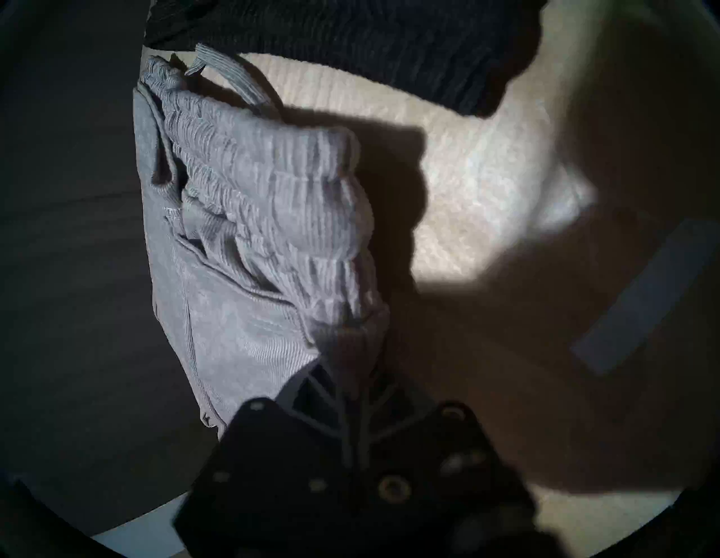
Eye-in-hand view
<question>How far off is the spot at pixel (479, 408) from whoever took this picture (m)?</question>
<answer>0.082 m</answer>
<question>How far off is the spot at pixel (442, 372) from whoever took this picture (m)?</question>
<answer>0.088 m</answer>
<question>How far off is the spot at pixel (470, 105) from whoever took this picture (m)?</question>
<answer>0.050 m</answer>
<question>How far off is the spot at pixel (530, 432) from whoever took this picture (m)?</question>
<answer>0.072 m</answer>
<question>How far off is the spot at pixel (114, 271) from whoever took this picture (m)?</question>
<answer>0.861 m</answer>
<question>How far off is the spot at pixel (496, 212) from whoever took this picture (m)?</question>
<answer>0.064 m</answer>
